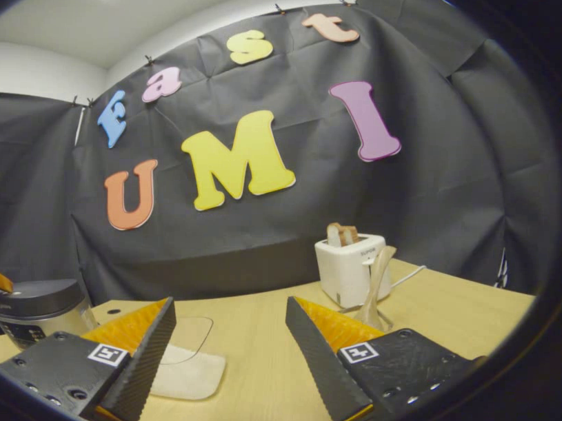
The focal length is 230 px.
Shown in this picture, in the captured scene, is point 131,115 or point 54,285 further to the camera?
point 131,115

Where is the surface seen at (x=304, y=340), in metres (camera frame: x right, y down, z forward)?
(0.019, 0.084, 0.112)

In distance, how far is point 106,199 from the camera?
2.859ft

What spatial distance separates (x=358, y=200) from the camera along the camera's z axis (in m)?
0.701

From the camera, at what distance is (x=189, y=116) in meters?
0.793

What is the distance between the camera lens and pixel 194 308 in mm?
656

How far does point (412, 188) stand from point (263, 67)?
0.737 m

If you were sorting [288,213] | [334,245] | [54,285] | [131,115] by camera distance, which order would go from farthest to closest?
1. [131,115]
2. [288,213]
3. [334,245]
4. [54,285]

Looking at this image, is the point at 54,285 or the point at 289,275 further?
the point at 289,275

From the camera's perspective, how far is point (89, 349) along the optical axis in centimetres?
4.6

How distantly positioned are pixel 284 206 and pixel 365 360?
662mm

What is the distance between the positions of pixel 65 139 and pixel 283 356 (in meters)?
1.666

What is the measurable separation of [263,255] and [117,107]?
117.4 centimetres

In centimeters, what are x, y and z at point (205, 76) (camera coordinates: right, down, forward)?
(-28.2, -67.3, 79.0)

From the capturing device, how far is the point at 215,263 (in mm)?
752

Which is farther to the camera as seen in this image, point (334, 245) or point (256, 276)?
point (256, 276)

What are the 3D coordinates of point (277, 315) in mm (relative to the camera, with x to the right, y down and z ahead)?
(5, 299, 523)

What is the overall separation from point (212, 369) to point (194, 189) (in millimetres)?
677

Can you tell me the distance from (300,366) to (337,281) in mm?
269

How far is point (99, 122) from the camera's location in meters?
0.919

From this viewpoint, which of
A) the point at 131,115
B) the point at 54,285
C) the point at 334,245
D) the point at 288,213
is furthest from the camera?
the point at 131,115

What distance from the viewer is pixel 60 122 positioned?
0.832 m

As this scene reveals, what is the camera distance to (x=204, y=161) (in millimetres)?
771
